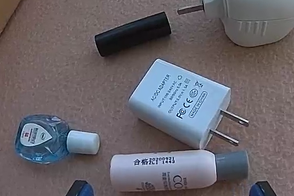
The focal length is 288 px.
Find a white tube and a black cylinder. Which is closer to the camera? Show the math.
White tube: pixel (165, 172), depth ≈ 14.2 cm
Black cylinder: pixel (132, 32), depth ≈ 18.8 cm
Depths: 14.2 < 18.8
Closer: white tube
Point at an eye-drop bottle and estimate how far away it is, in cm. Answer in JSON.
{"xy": [44, 144], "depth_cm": 16.1}
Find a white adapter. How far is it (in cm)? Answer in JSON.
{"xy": [178, 104], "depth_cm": 15.2}
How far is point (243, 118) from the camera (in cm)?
16.7
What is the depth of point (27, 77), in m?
0.204
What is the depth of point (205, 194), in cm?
15.3
